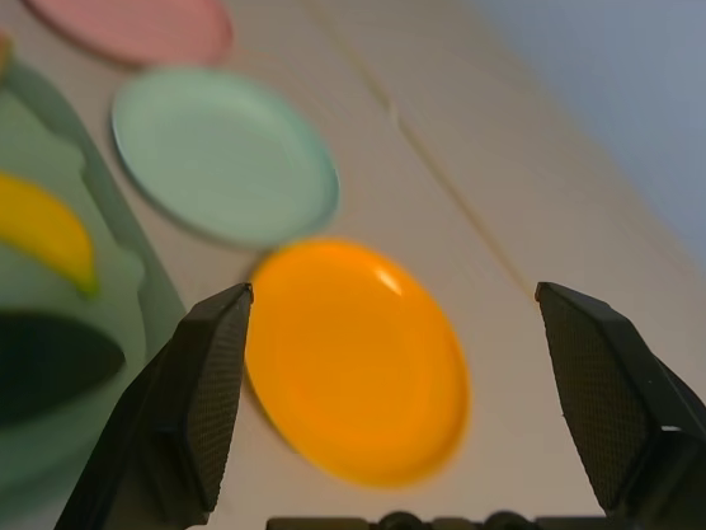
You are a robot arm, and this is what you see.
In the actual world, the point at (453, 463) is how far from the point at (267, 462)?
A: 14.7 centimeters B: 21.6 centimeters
A: 14.7 centimeters

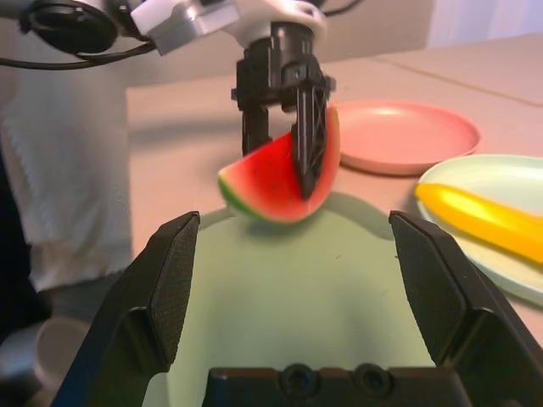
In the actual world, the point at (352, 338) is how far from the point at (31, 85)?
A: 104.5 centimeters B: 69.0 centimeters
A: 104.5 centimeters

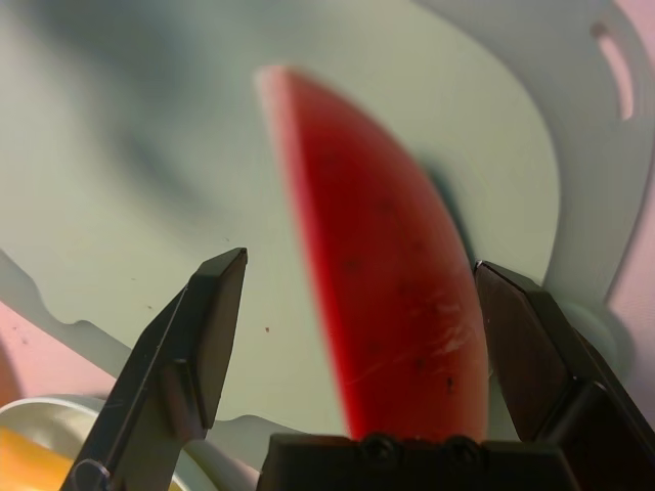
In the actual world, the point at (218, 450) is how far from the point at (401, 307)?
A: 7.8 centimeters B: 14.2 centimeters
B: 14.2 centimeters

